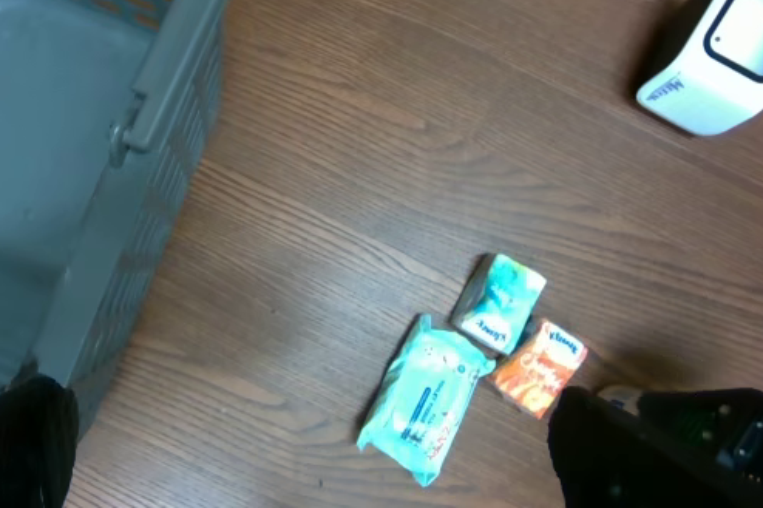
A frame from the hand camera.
the grey plastic basket at pixel (17,67) depth:
17 in
the grey plastic basket at pixel (17,67) left/right from fingers:
10 in left
Vertical direction from the gripper axis to the grey plastic basket at pixel (17,67) in wrist view:
Up
